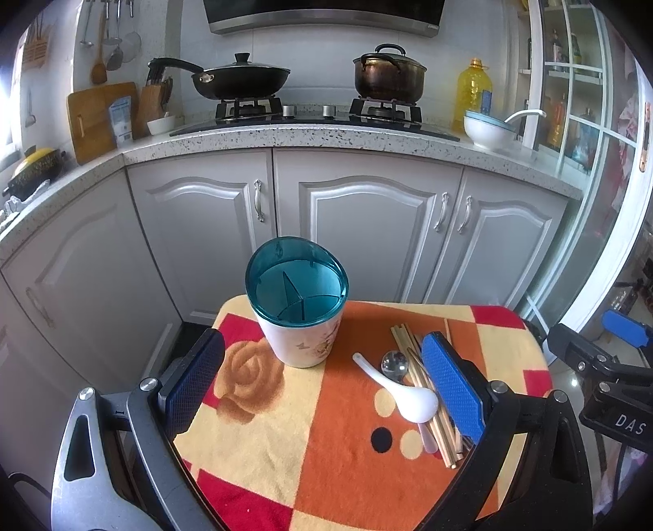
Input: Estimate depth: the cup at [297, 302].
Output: 0.30 m from the camera.
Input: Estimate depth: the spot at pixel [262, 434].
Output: 0.25 m from the camera.
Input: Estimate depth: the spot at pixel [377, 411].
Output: 0.28 m from the camera.
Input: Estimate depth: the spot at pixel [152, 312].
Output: 0.71 m from the camera.
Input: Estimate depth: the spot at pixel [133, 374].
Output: 0.58 m from the camera.
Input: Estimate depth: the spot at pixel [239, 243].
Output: 0.65 m from the camera.
